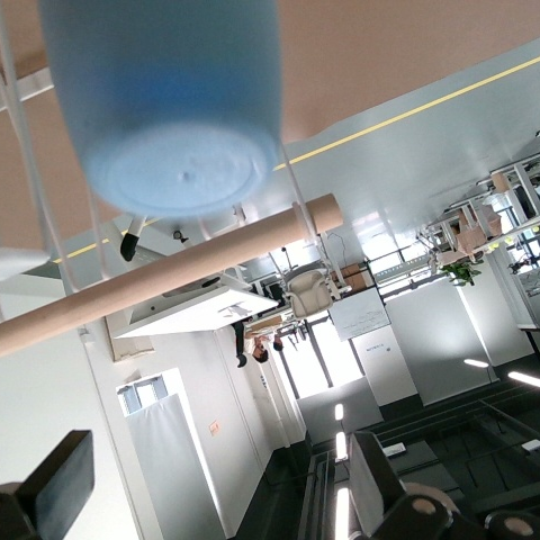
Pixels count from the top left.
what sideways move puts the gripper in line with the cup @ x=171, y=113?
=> Probably 1.3 centimeters left.
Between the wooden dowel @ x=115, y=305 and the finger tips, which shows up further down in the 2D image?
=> The finger tips are further down in the 2D image.
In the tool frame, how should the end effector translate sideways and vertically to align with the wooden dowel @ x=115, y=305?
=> Move 4.8 centimeters left and 4.7 centimeters up.
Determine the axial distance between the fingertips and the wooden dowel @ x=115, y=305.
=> About 2.5 centimeters along the axis.
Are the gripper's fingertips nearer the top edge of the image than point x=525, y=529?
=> Yes.
